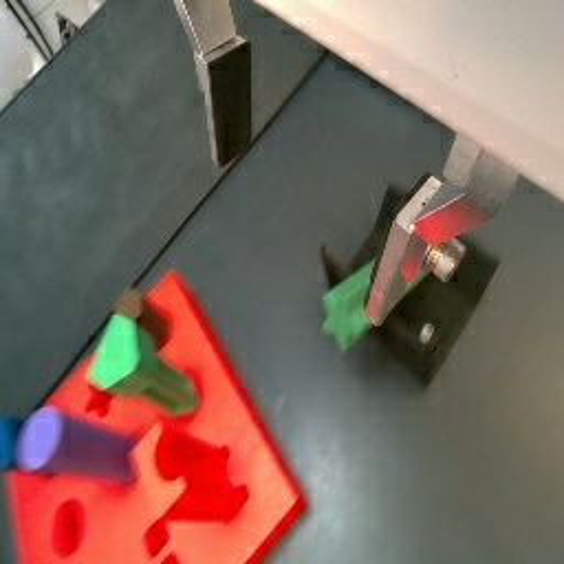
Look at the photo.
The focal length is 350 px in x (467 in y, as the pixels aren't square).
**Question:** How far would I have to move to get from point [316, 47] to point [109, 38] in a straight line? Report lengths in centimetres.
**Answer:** Approximately 28.0 centimetres

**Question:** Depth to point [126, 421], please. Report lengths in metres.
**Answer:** Approximately 0.339 metres

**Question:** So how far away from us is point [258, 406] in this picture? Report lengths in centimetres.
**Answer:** Approximately 36.0 centimetres

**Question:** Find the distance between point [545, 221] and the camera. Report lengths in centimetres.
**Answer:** Approximately 34.6 centimetres

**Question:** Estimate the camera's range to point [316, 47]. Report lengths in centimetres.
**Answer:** Approximately 50.6 centimetres

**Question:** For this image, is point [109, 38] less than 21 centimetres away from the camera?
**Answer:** No

